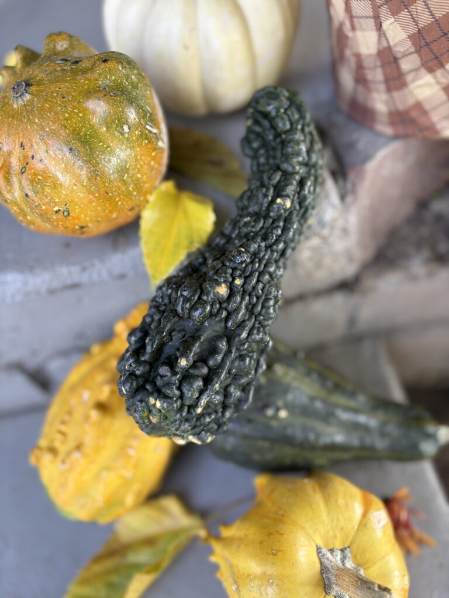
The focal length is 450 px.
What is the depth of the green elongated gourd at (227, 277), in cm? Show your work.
Opposite edges: (295, 92), (158, 437)
True span ≈ 27.7 cm
Apparent span = sqrt((295 - 158)^2 + (437 - 92)^2) = 371 px
Distance = focal length * true span / apparent span = 450 * 27.7 / 371 = 33.6 cm
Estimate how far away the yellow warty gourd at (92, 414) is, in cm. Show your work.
Opposite edges: (147, 305), (50, 499)
True span ≈ 19.2 cm
Apparent span = sqrt((147 - 50)^2 + (499 - 305)^2) = 217 px
Distance = focal length * true span / apparent span = 450 * 19.2 / 217 = 39.8 cm
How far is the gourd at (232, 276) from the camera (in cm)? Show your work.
Opposite edges: (308, 112), (148, 434)
True span ≈ 26.8 cm
Apparent span = sqrt((308 - 148)^2 + (434 - 112)^2) = 360 px
Distance = focal length * true span / apparent span = 450 * 26.8 / 360 = 33.5 cm
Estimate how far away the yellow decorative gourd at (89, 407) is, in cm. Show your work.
Opposite edges: (120, 319), (120, 517)
True span ≈ 17.5 cm
Apparent span = 517 - 319 = 198 px
Distance = focal length * true span / apparent span = 450 * 17.5 / 198 = 39.8 cm
